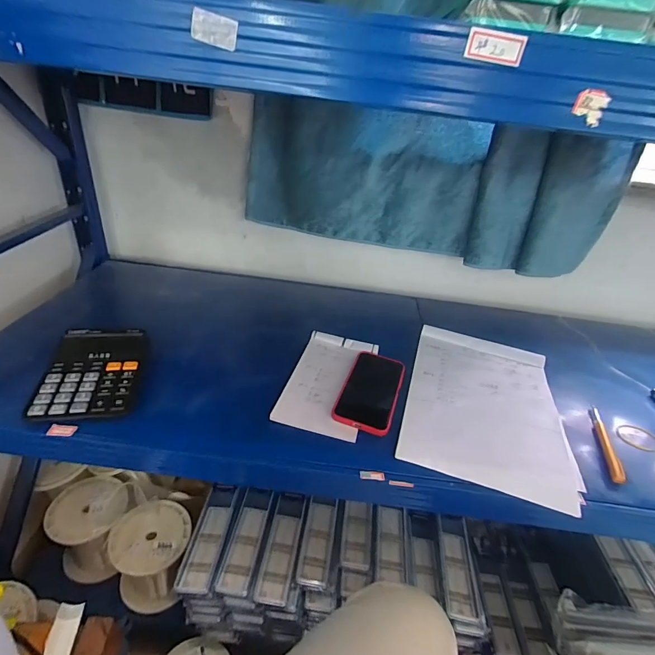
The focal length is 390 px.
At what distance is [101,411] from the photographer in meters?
0.485

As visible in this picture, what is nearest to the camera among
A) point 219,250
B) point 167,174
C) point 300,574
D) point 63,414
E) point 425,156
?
point 63,414

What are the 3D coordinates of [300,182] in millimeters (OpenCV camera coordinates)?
(-55, -294, 789)

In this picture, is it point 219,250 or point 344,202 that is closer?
point 344,202

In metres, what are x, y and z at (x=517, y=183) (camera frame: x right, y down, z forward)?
(0.371, -0.281, 0.759)

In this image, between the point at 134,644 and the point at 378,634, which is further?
the point at 134,644

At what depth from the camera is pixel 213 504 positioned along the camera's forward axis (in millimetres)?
743

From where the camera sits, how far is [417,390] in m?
0.593

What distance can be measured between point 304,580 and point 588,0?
0.775 metres

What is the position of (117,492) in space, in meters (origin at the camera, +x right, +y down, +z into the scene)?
(-0.406, 0.319, 0.750)

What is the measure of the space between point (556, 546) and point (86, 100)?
4.319 ft

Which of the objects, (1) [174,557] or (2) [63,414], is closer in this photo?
(2) [63,414]

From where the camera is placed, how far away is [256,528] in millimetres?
718

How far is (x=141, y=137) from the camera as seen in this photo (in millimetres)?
801

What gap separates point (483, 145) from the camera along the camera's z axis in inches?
29.40

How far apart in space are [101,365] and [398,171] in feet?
2.032

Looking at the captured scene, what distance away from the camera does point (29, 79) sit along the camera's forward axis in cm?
67.6

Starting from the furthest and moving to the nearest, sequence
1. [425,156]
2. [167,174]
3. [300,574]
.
[167,174], [425,156], [300,574]

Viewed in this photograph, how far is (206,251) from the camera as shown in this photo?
94.3cm

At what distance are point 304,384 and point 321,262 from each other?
18.25 inches

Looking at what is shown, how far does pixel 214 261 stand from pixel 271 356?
0.427 metres

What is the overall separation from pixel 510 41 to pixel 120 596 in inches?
39.22

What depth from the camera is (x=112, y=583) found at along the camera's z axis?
752 millimetres
